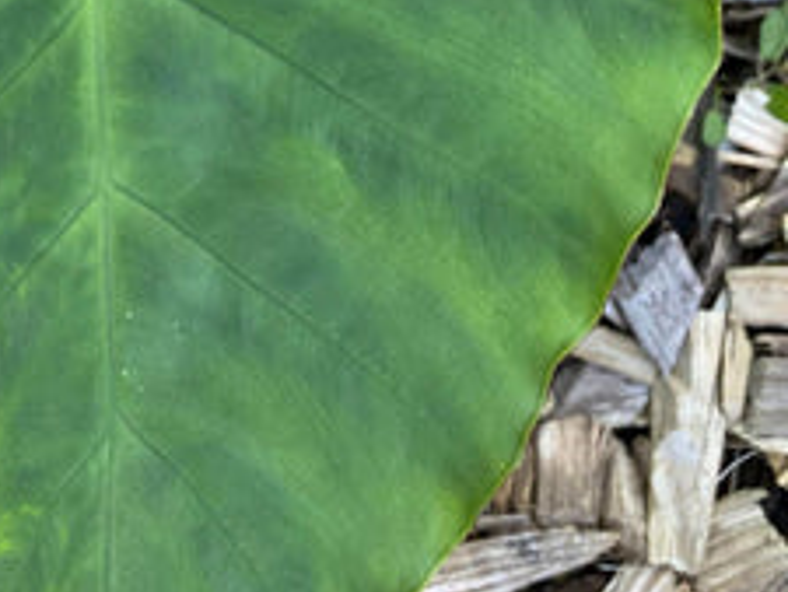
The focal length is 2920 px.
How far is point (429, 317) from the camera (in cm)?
45.9
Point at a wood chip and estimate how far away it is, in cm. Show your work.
Position in the image: (688, 446)
Endpoints: (674, 565), (702, 313)
Span in the image = √((702 − 674)² + (565 − 313)²) = 254 px
Real span ≈ 5.4 cm
Distance from the camera = focal length × real span ÷ span in the image = 2920 × 5.4 ÷ 254 = 62.1 cm
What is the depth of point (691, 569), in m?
0.617
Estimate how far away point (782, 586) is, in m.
0.612
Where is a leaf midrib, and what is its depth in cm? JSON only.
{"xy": [103, 152], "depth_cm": 47.6}
